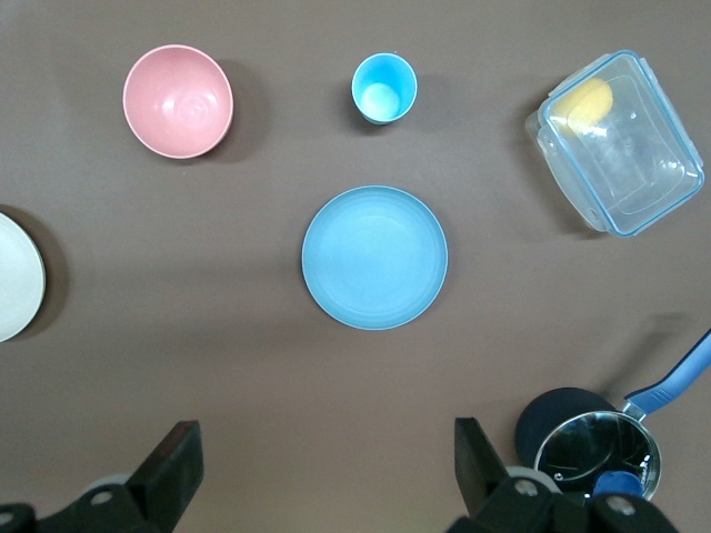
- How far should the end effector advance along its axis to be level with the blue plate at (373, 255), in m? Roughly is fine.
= 0.44
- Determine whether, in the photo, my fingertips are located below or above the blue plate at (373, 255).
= below
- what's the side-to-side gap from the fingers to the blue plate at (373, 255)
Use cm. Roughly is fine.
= 4 right
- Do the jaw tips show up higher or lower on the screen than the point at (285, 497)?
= higher
